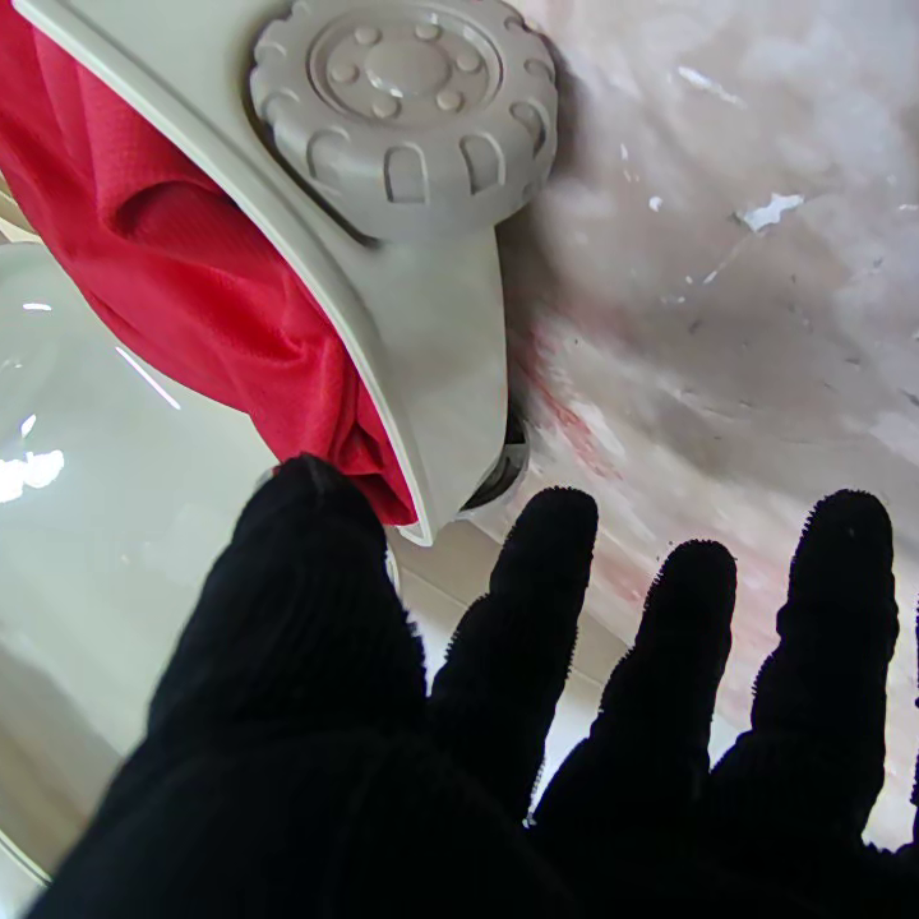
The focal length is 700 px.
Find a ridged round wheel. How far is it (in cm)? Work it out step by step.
Pixel: (400, 84)
Opposite edges: (261, 120), (555, 120)
Span in pixels = 555 - 261 = 294 px
Real span: about 5.4 cm
Distance = focal length * real span / span in pixels = 700 * 5.4 / 294 = 12.9 cm
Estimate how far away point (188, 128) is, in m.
0.12
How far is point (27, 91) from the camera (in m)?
0.22
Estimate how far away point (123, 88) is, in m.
0.12
